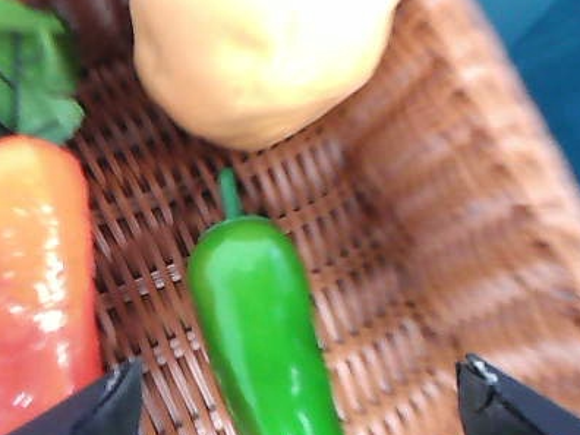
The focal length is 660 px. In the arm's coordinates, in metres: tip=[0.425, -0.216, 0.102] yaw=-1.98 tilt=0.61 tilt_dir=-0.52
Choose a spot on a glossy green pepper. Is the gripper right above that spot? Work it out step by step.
Glossy green pepper: at (271, 391)
Spot straight below the gripper: (289, 388)
Offset right in the image: about -0.004 m
Offset up in the image: about 0.000 m
Image right, in the arm's axes = (cos(yaw), sin(yaw)) = (cos(-1.98), sin(-1.98)) = (-0.398, -0.917)
Image up, in the arm's axes = (-sin(yaw), cos(yaw)) = (0.917, -0.398)
Move = offset right * image right + offset up * image up = -0.004 * (-0.398, -0.917) + 0.000 * (0.917, -0.398) = (0.002, 0.004) m
Goal = tip + move = (0.425, -0.216) + (0.002, 0.004) = (0.427, -0.212) m
Length of the move = sqrt(0.002^2 + 0.004^2) = 0.004 m
Lined up (within 0.02 m)? 0.004 < 0.02, so yes
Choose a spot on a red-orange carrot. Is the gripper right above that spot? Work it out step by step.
Red-orange carrot: at (15, 259)
Spot straight below the gripper: (289, 388)
Offset right in the image: about -0.071 m
Offset up in the image: about 0.033 m
Image right, in the arm's axes = (cos(yaw), sin(yaw)) = (cos(-1.98), sin(-1.98)) = (-0.398, -0.917)
Image up, in the arm's axes = (-sin(yaw), cos(yaw)) = (0.917, -0.398)
Move = offset right * image right + offset up * image up = -0.071 * (-0.398, -0.917) + 0.033 * (0.917, -0.398) = (0.059, 0.052) m
Goal = tip + move = (0.425, -0.216) + (0.059, 0.052) = (0.484, -0.164) m
Length of the move = sqrt(0.059^2 + 0.052^2) = 0.079 m
Lined up (within 0.02 m)? 0.079 >= 0.02, so no
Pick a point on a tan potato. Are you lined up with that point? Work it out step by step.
Tan potato: at (261, 3)
Spot straight below the gripper: (289, 388)
Offset right in the image: about -0.009 m
Offset up in the image: about 0.086 m
Image right, in the arm's axes = (cos(yaw), sin(yaw)) = (cos(-1.98), sin(-1.98)) = (-0.398, -0.917)
Image up, in the arm's axes = (-sin(yaw), cos(yaw)) = (0.917, -0.398)
Move = offset right * image right + offset up * image up = -0.009 * (-0.398, -0.917) + 0.086 * (0.917, -0.398) = (0.082, -0.026) m
Goal = tip + move = (0.425, -0.216) + (0.082, -0.026) = (0.507, -0.242) m
Length of the move = sqrt(0.082^2 + (-0.026)^2) = 0.086 m
Lined up (within 0.02 m)? 0.086 >= 0.02, so no
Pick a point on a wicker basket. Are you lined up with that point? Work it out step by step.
Wicker basket: at (467, 216)
Spot straight below the gripper: (289, 388)
Offset right in the image: about 0.051 m
Offset up in the image: about 0.048 m
Image right, in the arm's axes = (cos(yaw), sin(yaw)) = (cos(-1.98), sin(-1.98)) = (-0.398, -0.917)
Image up, in the arm's axes = (-sin(yaw), cos(yaw)) = (0.917, -0.398)
Move = offset right * image right + offset up * image up = 0.051 * (-0.398, -0.917) + 0.048 * (0.917, -0.398) = (0.024, -0.066) m
Goal = tip + move = (0.425, -0.216) + (0.024, -0.066) = (0.449, -0.282) m
Length of the move = sqrt(0.024^2 + (-0.066)^2) = 0.070 m
Lined up (within 0.02 m)? 0.070 >= 0.02, so no
